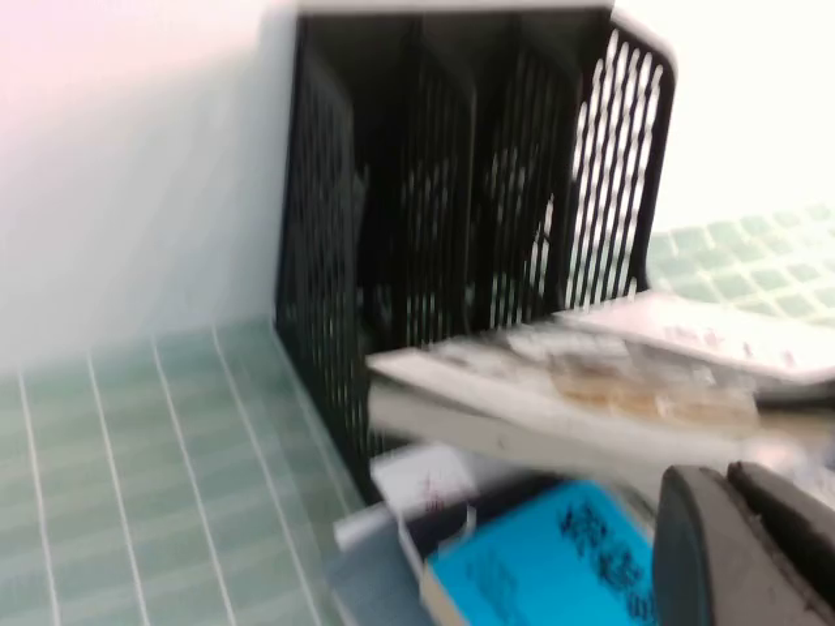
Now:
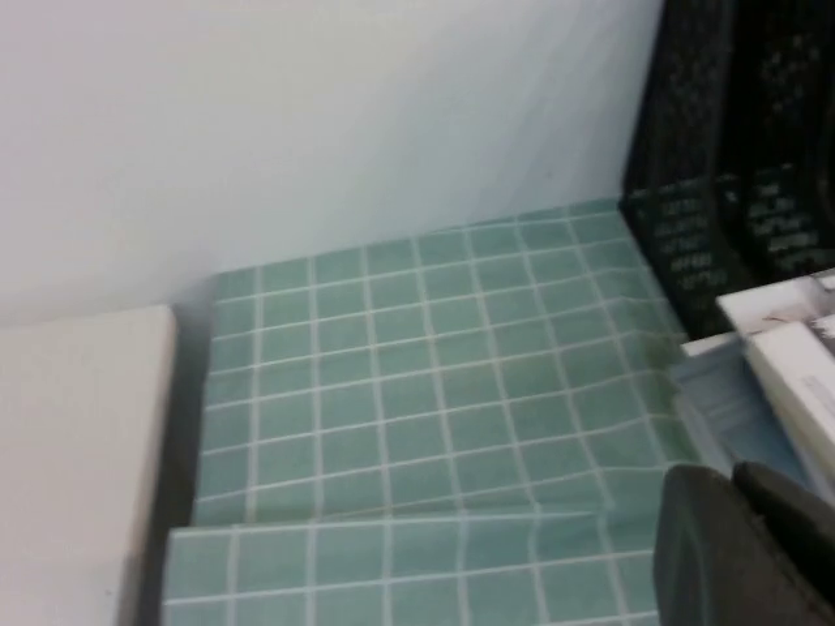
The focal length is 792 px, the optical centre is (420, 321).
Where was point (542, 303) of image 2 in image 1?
[187, 455]
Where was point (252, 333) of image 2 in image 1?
out of view
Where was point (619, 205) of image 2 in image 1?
[273, 323]
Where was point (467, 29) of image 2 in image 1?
[57, 146]
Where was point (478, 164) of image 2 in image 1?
[97, 292]
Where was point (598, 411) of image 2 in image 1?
[254, 594]
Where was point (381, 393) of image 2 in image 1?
out of view
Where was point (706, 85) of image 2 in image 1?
[343, 222]
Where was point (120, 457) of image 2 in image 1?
out of view
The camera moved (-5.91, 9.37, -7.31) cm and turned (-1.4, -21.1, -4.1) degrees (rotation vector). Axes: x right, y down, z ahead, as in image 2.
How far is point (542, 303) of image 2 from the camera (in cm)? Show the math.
In image 1: (187, 455)
Lens distortion: small
Without the rotation = (187, 455) rotated by (1.4, 21.1, 4.1) degrees = (477, 424)
Shift in y = 424 - 303 = 121 px
Pixels from centre = 424 - 321 = 103 px
Depth = (focal length * move down - pixels from centre * move ahead) / shift = (792 * 9.37 - 103 * (-7.31)) / 121 = (7421.04 - (-752.93)) / 121 = 8173.97 / 121 = 67.6 cm
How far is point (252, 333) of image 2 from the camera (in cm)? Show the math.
In image 1: out of view, so can't triangulate
Depth ~ 68.3 cm
